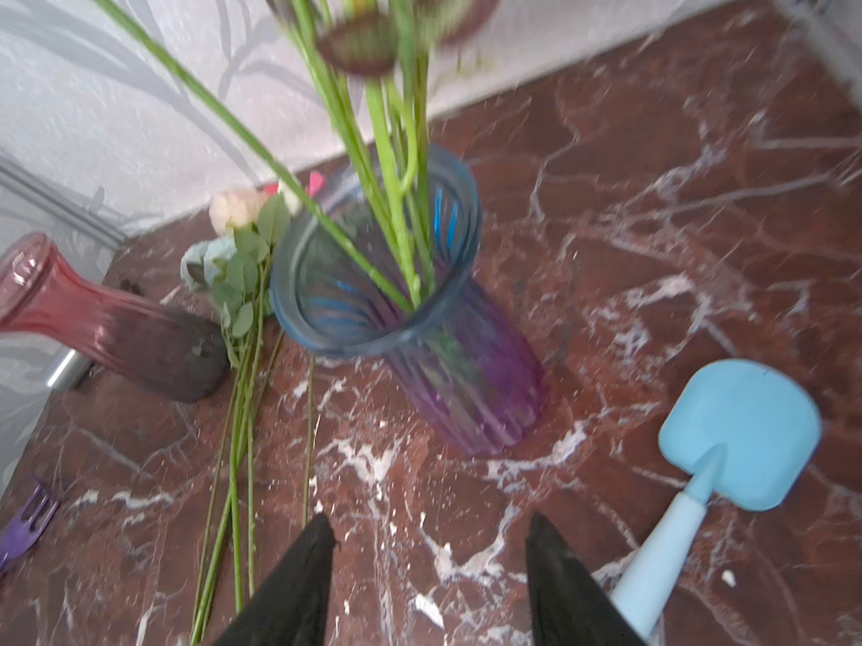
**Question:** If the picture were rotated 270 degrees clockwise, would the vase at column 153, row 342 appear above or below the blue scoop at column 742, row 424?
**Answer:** below

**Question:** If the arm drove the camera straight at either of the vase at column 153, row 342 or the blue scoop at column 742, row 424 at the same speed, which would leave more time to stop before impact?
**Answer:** the vase

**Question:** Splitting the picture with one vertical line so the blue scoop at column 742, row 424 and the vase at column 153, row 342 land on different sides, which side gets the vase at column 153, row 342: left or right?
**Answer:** left

